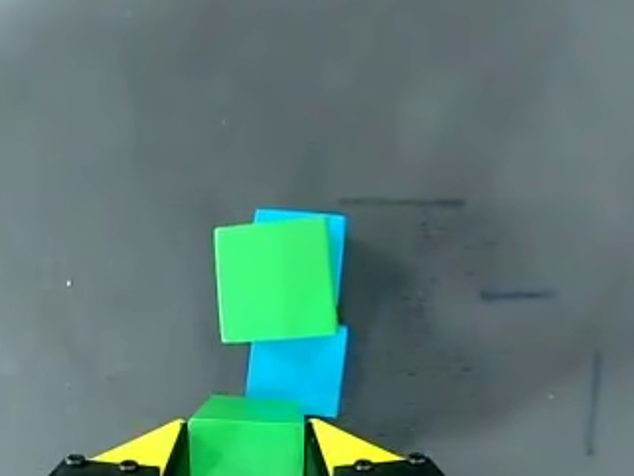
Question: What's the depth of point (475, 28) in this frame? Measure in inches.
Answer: Depth: 7.0 in.

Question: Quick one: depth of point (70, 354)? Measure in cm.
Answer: Somewhere near 16.0 cm.

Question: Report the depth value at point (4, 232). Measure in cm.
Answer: Depth: 17.4 cm.

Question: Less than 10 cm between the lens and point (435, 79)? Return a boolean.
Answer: False

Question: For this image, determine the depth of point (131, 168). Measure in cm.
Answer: 17.5 cm, roughly.

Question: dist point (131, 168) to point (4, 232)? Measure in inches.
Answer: Best guess: 3.3 in.

